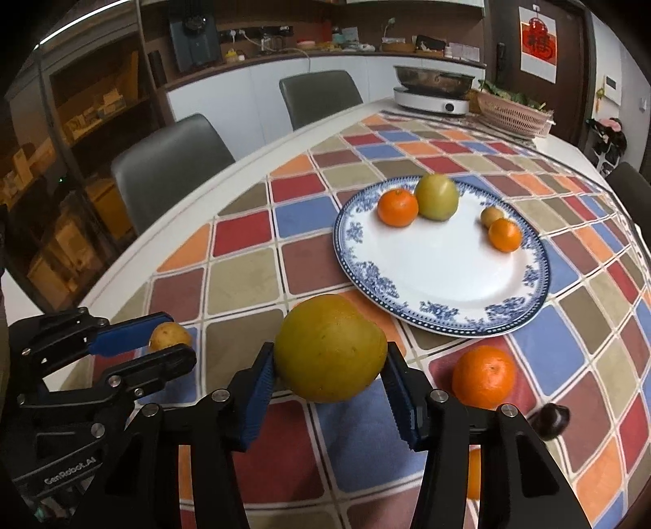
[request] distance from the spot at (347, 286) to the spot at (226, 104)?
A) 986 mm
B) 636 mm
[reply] A) 986 mm
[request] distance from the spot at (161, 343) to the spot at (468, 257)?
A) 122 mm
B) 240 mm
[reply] B) 240 mm
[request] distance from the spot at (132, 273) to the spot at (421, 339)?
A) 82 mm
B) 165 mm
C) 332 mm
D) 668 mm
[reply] C) 332 mm
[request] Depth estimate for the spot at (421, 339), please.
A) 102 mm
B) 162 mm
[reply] B) 162 mm
